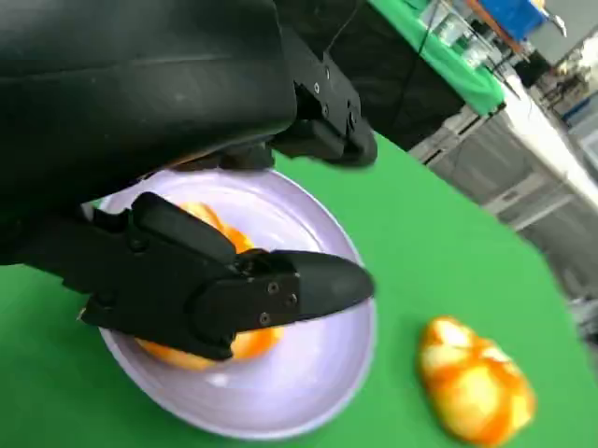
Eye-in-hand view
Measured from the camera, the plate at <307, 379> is 234 mm away.
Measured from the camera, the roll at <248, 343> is 211 mm away.
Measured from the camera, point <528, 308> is 496 mm away.
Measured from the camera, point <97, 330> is 189 mm away.
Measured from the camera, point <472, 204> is 598 mm away.
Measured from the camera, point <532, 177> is 1179 mm away.
